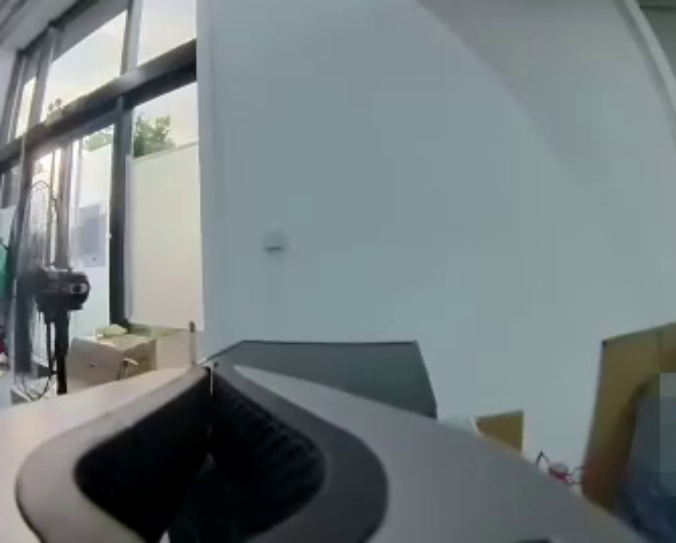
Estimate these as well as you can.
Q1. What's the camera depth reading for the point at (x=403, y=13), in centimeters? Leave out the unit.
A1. 127

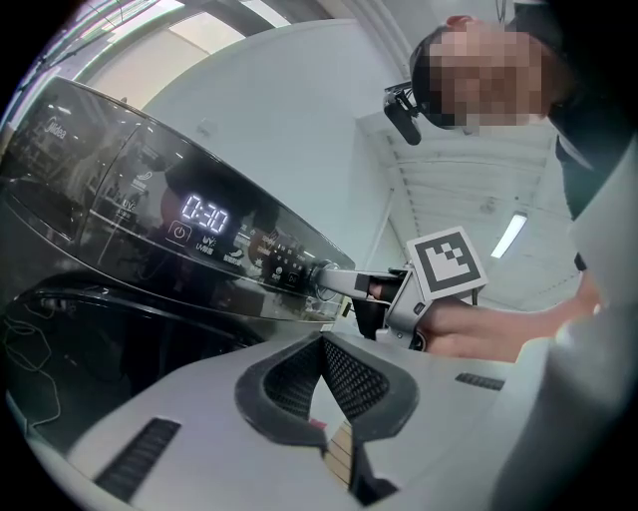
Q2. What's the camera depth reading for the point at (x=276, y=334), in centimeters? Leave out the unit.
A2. 19

